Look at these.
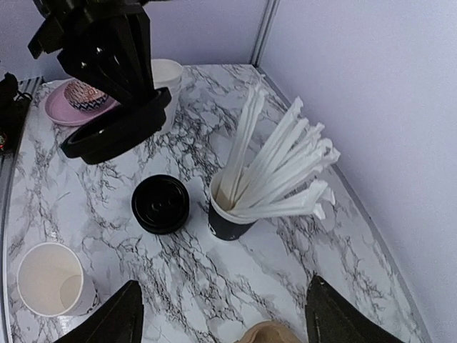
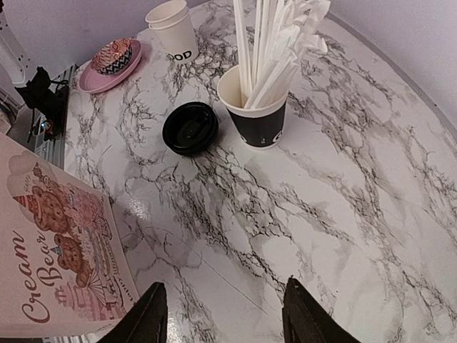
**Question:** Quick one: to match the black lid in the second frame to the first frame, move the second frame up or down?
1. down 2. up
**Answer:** 1

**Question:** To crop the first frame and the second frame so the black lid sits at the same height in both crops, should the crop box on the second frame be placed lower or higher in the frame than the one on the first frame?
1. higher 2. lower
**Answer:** 1

